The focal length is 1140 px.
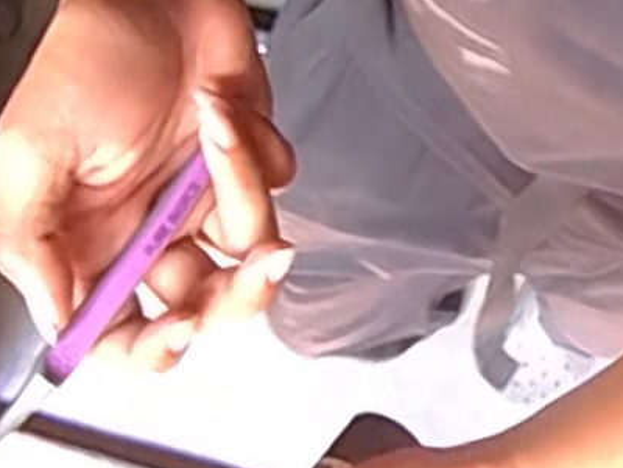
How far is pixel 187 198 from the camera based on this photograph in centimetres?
38.0

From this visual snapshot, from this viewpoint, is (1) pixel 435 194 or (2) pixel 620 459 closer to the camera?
(2) pixel 620 459

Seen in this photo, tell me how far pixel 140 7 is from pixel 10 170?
6.5 cm

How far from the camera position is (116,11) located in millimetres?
354

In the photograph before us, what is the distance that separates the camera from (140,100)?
1.174ft

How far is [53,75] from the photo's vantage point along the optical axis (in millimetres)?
346

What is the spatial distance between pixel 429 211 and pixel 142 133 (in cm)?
26.4

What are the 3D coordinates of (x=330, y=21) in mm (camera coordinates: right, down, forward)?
(10, -111, 589)

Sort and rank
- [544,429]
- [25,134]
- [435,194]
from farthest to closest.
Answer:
[435,194]
[544,429]
[25,134]

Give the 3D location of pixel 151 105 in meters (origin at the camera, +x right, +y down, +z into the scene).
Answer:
(-0.051, -0.041, 0.364)

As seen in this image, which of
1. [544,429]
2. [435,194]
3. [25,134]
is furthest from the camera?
[435,194]

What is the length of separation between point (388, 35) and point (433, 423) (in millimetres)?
815

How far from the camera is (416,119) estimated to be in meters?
0.58

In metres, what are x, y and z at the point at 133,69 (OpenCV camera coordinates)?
(-0.055, -0.051, 0.354)

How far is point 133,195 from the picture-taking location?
1.246ft

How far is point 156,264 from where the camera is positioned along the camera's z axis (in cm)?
37.8

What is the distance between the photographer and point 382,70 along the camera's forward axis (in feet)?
1.90

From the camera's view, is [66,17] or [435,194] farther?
[435,194]

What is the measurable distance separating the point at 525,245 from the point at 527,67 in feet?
0.59

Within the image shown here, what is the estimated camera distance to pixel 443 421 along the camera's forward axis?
1.31 metres

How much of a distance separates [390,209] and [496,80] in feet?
0.67

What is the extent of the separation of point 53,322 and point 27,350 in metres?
1.04

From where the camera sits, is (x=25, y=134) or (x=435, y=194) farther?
(x=435, y=194)
